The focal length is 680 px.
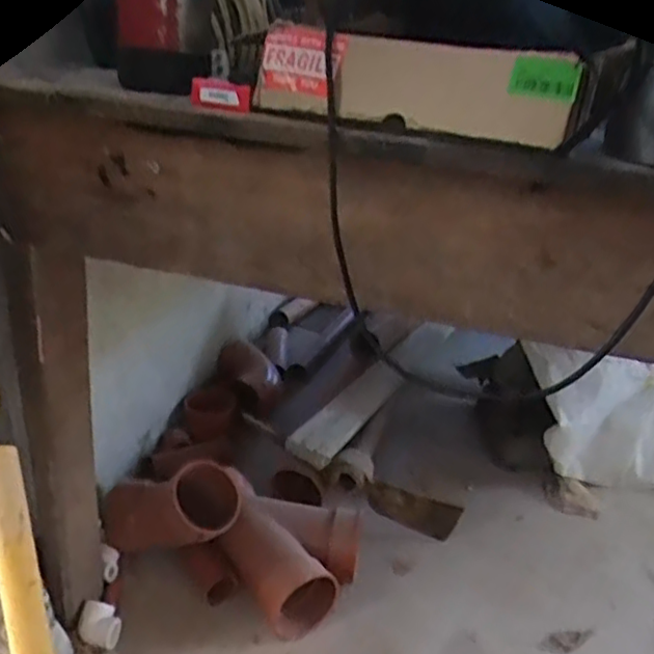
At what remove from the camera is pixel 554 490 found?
1399 millimetres

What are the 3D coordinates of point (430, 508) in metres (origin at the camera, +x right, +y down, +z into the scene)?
(0.184, 0.322, 1.210)

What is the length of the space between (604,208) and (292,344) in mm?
1506

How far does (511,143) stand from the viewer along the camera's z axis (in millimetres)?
520

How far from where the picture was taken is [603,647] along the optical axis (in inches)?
41.16

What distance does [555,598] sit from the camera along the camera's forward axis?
114.6 cm

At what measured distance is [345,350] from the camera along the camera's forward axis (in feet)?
5.31

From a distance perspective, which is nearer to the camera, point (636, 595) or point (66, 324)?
point (66, 324)

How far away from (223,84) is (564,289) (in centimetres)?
35.5

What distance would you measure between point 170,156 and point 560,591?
968 mm

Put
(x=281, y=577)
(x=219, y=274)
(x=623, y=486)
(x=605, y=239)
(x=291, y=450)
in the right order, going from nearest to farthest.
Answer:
(x=605, y=239) < (x=219, y=274) < (x=281, y=577) < (x=291, y=450) < (x=623, y=486)

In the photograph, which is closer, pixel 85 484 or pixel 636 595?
pixel 85 484

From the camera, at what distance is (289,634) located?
100.5cm

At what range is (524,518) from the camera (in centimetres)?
134.2

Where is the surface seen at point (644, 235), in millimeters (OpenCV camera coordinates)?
(247, -72, 530)

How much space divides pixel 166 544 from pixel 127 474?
0.19 metres

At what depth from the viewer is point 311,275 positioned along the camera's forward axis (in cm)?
66.3

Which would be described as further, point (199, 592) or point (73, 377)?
point (199, 592)

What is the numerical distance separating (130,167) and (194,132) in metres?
0.09

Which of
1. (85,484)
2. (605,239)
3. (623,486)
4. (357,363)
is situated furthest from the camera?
(357,363)

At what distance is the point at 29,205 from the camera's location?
0.70m

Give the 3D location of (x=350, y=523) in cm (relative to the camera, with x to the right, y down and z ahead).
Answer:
(3.9, 32.9, 114.0)

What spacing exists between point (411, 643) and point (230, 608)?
281 mm
